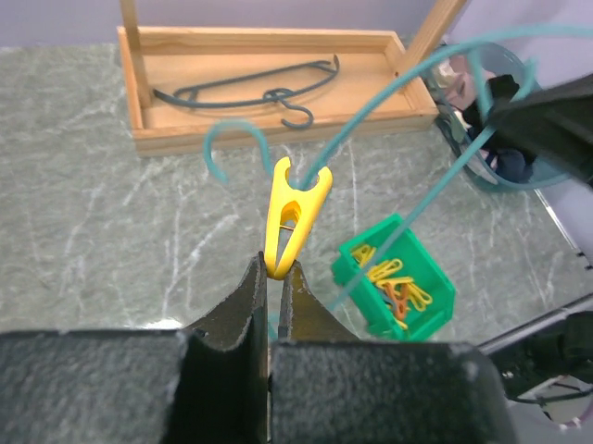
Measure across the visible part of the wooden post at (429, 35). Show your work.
Physical span ≈ 4.5 cm
Edge pixels: (419, 29), (439, 42)
Span in pixels = √((439 - 419)² + (42 - 29)²) = 24 px
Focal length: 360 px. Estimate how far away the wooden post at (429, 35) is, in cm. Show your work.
Distance from the camera = focal length · physical span / span in pixels = 360 · 4.5 / 24 = 67.5 cm
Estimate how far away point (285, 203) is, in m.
0.153
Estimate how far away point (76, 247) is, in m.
0.497
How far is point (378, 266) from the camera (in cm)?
57.6
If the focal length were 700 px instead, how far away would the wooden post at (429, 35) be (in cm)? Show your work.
Distance from the camera = focal length · physical span / span in pixels = 700 · 4.5 / 24 = 131.2 cm
